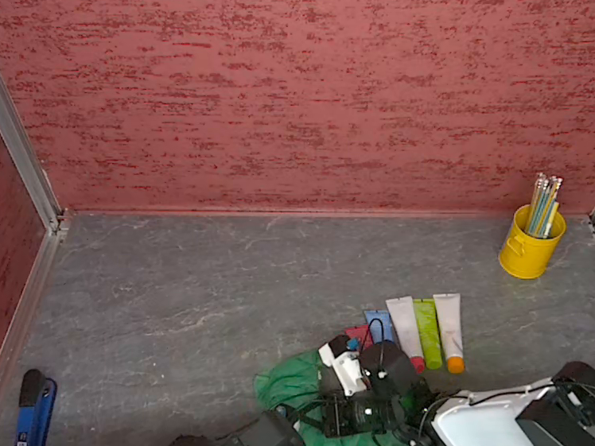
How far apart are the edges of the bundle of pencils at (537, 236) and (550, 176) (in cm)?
11.2
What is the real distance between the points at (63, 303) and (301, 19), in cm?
66.7
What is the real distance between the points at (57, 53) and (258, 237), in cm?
49.5
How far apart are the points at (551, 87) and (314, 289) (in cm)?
56.5
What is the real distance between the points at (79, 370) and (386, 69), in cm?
74.5
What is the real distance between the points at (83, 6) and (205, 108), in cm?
25.3
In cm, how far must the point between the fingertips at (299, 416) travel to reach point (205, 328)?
25.5
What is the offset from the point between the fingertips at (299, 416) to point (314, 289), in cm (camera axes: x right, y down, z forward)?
2.9, -19.5, 20.4
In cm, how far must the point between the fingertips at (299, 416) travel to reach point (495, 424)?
38.0
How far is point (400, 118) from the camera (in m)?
1.07
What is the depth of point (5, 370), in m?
1.04
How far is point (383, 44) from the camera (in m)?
0.96
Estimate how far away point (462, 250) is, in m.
1.18
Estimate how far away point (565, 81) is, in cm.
101.7
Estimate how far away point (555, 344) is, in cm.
103.9
